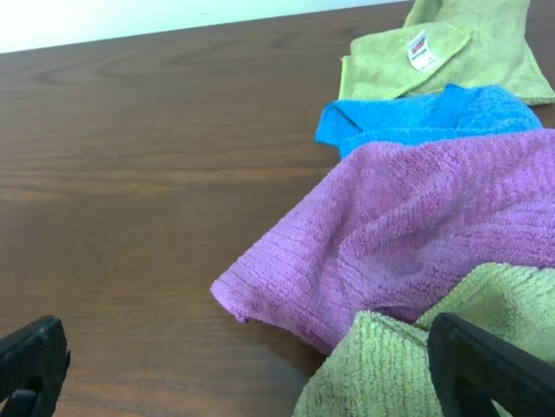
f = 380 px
What's the fingertip-to-target distance if the target is the blue cloth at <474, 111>? Reply in plain English.
Estimated at 293 mm.
Along the gripper's axis, how far is the fabric at <544, 308> ahead of the jaws? Reply in plain English.
59 mm from the fingertips.
How far is the fabric at <544, 308> laterally from where the fingertips are? Reply in plain English.
Roughly 132 mm to the right.
